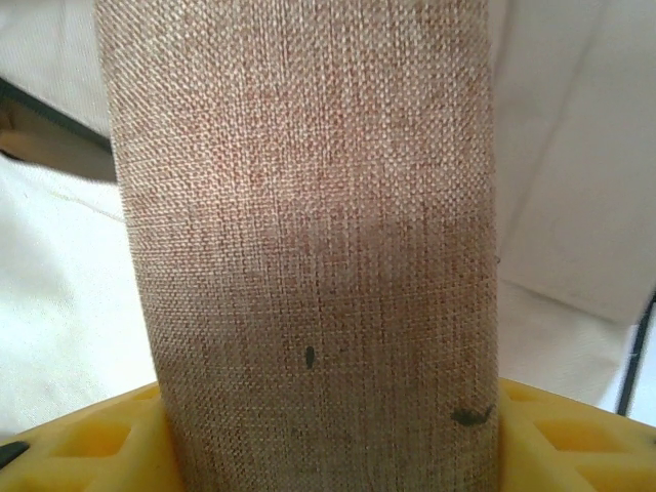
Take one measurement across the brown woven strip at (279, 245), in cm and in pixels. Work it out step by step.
True span: about 6.0 cm
Edge pixels: (131, 247), (495, 244)
Span in pixels = sqrt((495 - 131)^2 + (247 - 244)^2) = 364 px
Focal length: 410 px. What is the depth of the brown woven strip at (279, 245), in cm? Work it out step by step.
Distance = focal length * true span / span in pixels = 410 * 6.0 / 364 = 6.8 cm
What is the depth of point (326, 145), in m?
0.061
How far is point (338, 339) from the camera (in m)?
0.065
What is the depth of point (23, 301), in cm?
21.9
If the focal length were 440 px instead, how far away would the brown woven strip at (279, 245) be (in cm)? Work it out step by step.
Distance = focal length * true span / span in pixels = 440 * 6.0 / 364 = 7.3 cm
